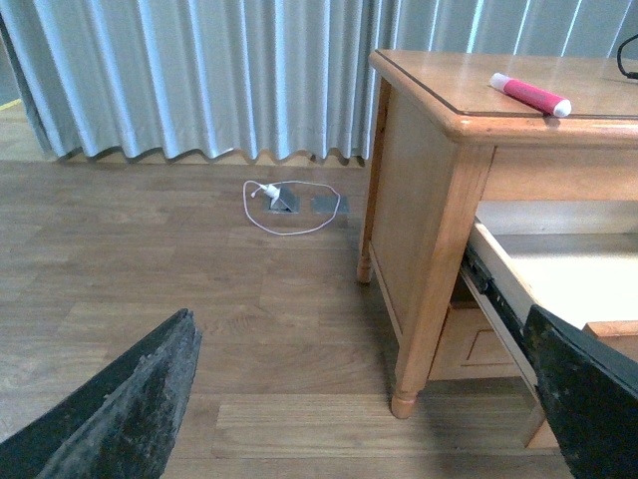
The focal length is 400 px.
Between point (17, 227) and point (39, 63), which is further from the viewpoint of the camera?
point (39, 63)

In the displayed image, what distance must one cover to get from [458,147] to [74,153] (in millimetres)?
1639

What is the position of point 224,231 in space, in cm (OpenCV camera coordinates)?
(-27.4, -4.2, 116.4)

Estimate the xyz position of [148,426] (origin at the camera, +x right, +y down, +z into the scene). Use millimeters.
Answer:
(-34, 36, 79)

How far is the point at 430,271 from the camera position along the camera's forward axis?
0.47m

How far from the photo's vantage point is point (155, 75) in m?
1.34

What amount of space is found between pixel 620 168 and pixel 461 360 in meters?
0.32

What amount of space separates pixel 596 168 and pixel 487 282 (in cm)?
16.2

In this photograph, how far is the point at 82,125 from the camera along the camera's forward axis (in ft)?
4.68

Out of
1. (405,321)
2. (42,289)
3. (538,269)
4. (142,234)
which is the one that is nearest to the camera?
(538,269)

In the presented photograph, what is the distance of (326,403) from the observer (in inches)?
27.43

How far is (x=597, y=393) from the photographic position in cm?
7.5

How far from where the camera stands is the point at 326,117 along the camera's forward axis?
1500mm

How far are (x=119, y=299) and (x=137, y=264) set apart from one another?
0.426 feet

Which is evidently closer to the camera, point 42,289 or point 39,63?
point 42,289

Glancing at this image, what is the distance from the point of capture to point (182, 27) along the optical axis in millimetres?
1296

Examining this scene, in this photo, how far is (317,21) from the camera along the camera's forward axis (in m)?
1.31

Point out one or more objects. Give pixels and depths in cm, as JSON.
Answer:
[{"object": "table leg", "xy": [424, 310], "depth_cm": 50.9}, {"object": "marker", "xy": [528, 95], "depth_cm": 38.8}]
